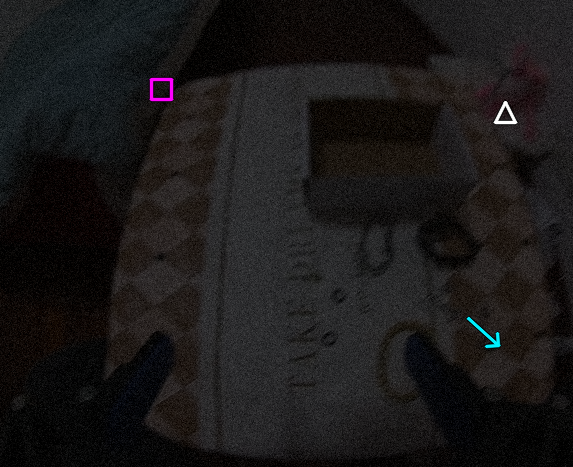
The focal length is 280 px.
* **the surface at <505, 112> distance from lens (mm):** 664
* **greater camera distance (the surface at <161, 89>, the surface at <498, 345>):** surface at <161, 89>
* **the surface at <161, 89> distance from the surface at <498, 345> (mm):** 736
